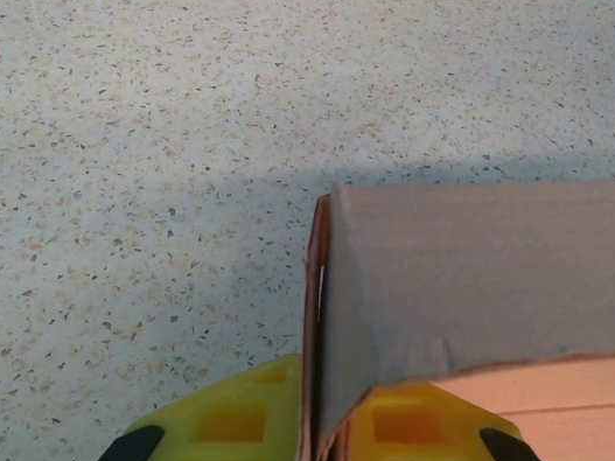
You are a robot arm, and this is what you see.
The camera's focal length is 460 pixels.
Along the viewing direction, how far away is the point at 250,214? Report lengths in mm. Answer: about 215 millimeters
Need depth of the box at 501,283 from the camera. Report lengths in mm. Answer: about 49 millimeters
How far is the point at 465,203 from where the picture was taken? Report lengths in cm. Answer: about 6.1 centimeters
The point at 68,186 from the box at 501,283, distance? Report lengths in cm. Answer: about 21.3 centimeters
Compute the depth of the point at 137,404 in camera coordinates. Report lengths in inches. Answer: about 6.6 inches
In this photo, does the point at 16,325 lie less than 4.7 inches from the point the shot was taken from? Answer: no
